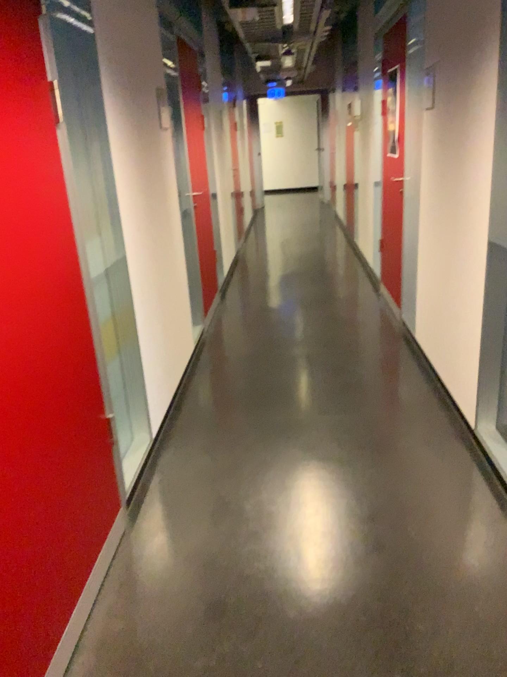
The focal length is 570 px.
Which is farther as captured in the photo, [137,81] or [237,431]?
[237,431]

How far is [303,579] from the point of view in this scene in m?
1.90

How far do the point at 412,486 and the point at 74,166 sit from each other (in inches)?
72.6

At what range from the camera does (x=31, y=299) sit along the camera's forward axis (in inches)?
60.2

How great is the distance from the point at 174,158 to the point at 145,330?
1591 millimetres

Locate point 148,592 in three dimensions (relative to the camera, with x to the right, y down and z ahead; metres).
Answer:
(-0.35, 0.88, 1.90)

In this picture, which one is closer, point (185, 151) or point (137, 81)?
point (137, 81)

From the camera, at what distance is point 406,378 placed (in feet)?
11.2

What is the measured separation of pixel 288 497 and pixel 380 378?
4.22ft

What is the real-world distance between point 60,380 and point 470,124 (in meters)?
1.95

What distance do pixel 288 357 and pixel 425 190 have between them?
1.36 m

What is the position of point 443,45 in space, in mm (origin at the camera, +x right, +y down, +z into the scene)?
(981, -1465, 2900)

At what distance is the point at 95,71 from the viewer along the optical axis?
226 centimetres

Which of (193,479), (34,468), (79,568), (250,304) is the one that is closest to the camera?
(34,468)

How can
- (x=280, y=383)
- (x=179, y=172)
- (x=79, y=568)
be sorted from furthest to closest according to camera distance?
1. (x=179, y=172)
2. (x=280, y=383)
3. (x=79, y=568)

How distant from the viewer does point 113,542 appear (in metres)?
2.12

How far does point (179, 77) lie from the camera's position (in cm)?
380

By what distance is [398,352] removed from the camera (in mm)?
3771

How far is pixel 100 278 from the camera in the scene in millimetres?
2168

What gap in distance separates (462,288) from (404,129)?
133cm

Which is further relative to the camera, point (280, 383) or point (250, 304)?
point (250, 304)

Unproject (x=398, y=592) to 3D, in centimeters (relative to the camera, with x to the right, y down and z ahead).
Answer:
(47, 84, 183)

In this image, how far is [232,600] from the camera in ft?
6.03
